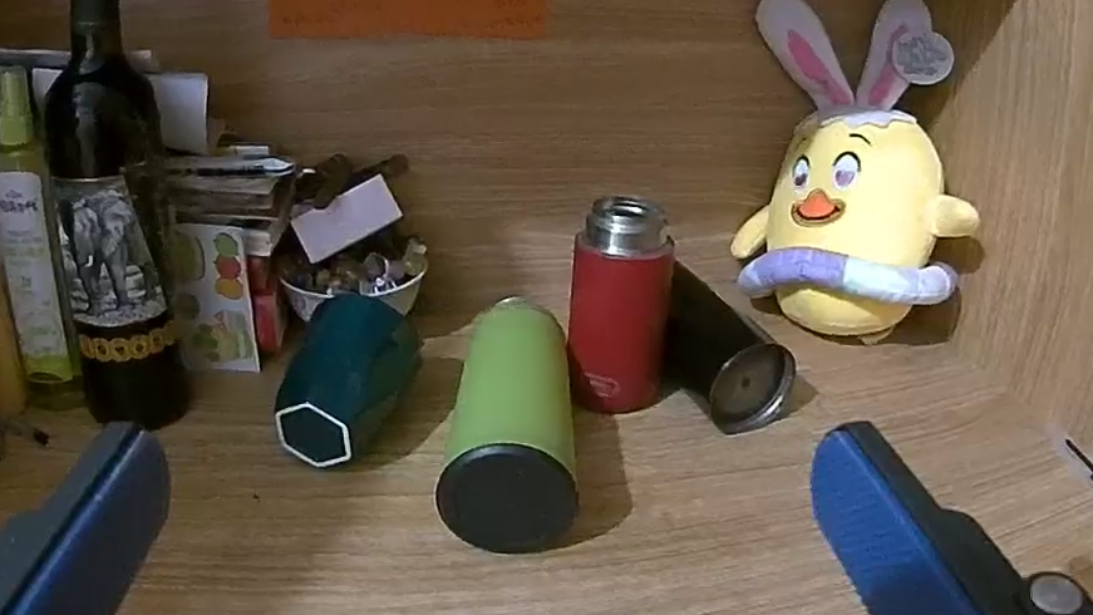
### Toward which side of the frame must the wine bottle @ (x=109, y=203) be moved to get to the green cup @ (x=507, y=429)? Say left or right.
right

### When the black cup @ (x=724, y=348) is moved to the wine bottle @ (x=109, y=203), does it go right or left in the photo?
left

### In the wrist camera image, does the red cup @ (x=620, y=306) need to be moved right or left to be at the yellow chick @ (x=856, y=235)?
right

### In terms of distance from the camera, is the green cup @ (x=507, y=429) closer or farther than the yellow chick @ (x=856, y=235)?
closer

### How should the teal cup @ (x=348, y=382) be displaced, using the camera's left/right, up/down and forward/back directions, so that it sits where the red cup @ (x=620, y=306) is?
152 mm right, 35 mm up, 47 mm forward

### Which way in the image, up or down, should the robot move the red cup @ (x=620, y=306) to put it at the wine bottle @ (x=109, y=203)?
up

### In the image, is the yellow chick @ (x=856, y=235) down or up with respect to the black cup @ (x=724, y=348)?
up

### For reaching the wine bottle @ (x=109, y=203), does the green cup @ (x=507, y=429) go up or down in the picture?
up

